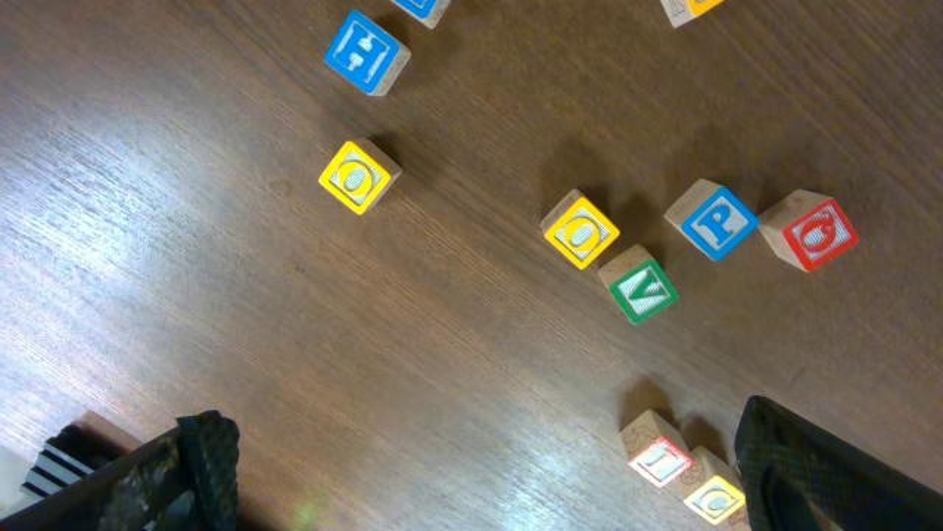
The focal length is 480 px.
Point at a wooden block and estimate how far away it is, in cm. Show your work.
Position in the image: (581, 230)
Edge pixels: (559, 249), (598, 209)
Span in pixels = √((598 − 559)² + (249 − 209)²) = 56 px
True span ≈ 3.0 cm
Depth = focal length × true span ÷ span in pixels = 480 × 3.0 ÷ 56 = 25.7 cm
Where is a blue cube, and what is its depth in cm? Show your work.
Position in the image: (369, 56)
Edge pixels: (348, 81), (383, 31)
Span in pixels = √((383 − 348)² + (81 − 31)²) = 61 px
True span ≈ 3.0 cm
Depth = focal length × true span ÷ span in pixels = 480 × 3.0 ÷ 61 = 23.6 cm
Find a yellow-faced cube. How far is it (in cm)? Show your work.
Position in the image: (361, 171)
Edge pixels: (336, 155), (382, 194)
Span in pixels = √((382 − 336)² + (194 − 155)²) = 60 px
True span ≈ 3.2 cm
Depth = focal length × true span ÷ span in pixels = 480 × 3.2 ÷ 60 = 25.6 cm
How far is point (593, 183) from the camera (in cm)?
28.3
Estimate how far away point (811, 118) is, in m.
0.26
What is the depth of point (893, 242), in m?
0.28
